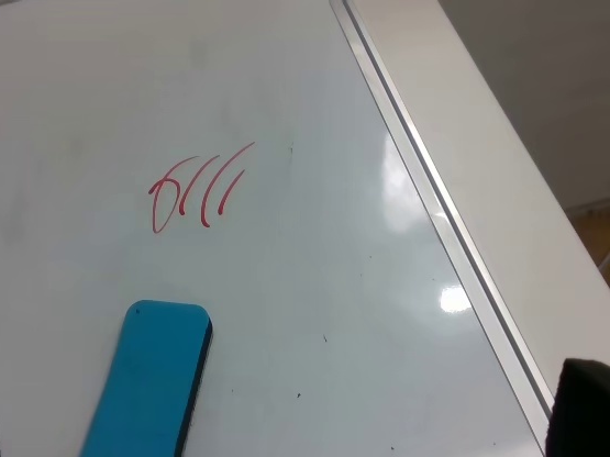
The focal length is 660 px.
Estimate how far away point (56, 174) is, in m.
0.513
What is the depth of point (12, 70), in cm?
60.6
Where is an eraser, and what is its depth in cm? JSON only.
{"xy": [145, 401], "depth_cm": 37.5}
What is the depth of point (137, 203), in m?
0.482
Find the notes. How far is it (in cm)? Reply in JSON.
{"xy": [197, 196], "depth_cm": 47.8}
